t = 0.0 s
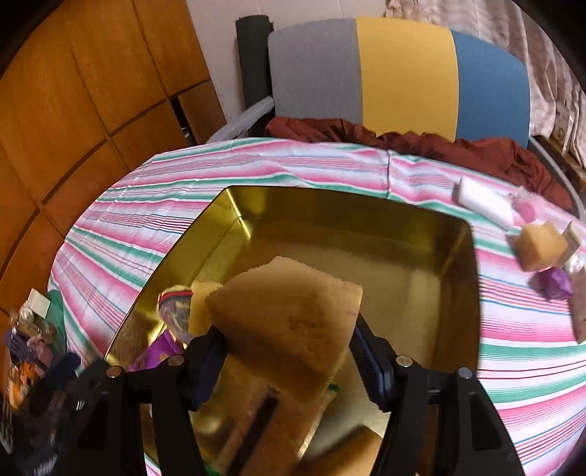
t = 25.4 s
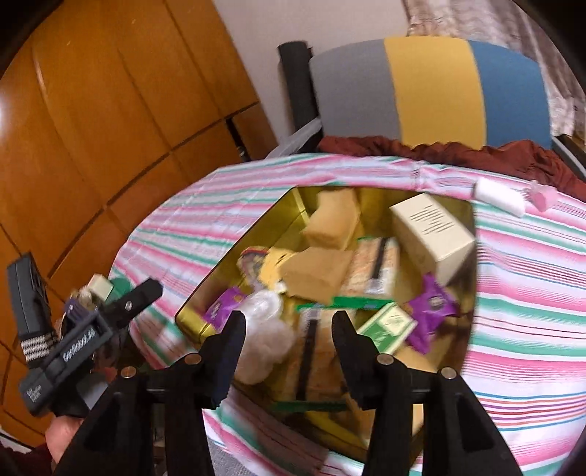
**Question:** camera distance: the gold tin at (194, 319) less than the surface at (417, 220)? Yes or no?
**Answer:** No.

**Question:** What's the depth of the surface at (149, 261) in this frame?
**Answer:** Roughly 49 centimetres from the viewpoint.

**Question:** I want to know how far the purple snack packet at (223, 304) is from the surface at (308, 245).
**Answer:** Looks like 14 centimetres.

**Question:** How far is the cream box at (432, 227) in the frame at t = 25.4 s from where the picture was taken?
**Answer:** 19 centimetres or so.

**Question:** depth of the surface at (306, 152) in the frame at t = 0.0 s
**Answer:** It's about 37 centimetres away.

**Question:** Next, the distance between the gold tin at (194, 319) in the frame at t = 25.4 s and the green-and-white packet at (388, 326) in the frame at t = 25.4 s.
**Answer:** I'd say 22 centimetres.

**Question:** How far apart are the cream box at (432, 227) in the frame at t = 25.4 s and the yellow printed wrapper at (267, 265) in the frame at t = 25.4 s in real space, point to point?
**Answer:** I get 18 centimetres.

